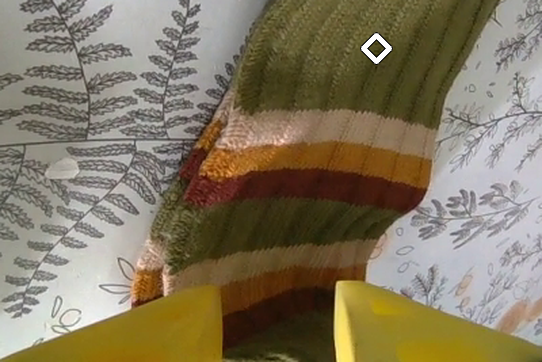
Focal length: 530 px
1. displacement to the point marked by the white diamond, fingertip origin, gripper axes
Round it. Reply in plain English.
Move 3 centimetres right, 2 centimetres up and 7 centimetres forward.
